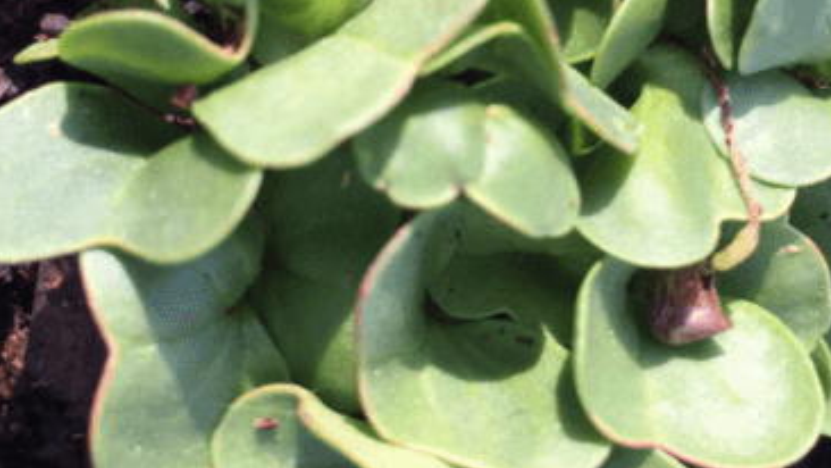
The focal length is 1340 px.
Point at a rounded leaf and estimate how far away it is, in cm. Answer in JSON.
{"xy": [85, 182], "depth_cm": 8.6}
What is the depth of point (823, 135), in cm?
9.5
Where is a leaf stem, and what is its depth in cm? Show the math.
Pixel: (741, 173)
Edge pixels: (711, 48), (743, 262)
Size in pixels = √((743 − 711)² + (262 − 48)²) = 216 px
Actual size ≈ 1.5 cm
Depth = focal length × actual size / size in pixels = 1340 × 1.5 / 216 = 9.3 cm
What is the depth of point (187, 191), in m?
0.082
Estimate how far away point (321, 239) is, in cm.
9.3
